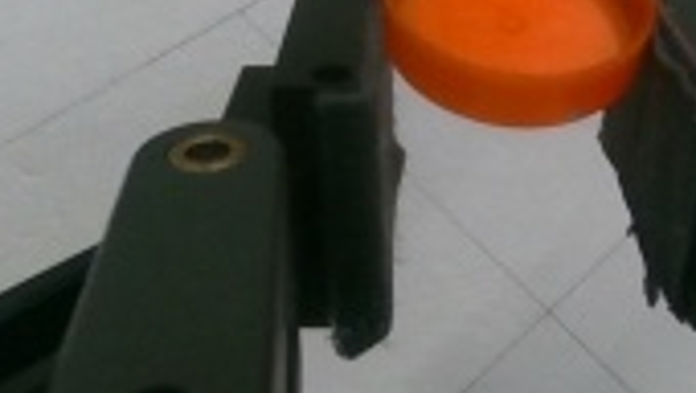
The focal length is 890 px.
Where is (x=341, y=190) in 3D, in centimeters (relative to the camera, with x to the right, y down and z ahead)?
(0.0, -0.1, 8.5)

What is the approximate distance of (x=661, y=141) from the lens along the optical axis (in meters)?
0.094

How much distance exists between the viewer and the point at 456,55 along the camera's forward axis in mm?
97

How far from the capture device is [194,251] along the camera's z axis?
0.227 ft

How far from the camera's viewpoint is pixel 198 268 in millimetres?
68

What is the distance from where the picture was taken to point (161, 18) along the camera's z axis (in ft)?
0.637

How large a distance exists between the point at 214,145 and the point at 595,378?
9.8cm

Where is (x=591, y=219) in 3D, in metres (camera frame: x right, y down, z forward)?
(0.048, 0.004, 0.170)

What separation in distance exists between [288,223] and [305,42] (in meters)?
0.021

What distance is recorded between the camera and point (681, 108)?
0.088 m

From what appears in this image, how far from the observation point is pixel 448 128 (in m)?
0.181

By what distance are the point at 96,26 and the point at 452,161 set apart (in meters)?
0.081

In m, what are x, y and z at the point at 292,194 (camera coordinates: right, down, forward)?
(-0.005, 0.000, 0.086)

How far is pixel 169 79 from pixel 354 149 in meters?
0.111

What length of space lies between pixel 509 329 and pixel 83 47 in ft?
0.343

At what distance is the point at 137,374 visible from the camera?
0.195 ft

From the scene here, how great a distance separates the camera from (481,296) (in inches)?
6.39

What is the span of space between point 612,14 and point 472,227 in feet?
0.241

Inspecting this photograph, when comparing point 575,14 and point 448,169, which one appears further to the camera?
point 448,169
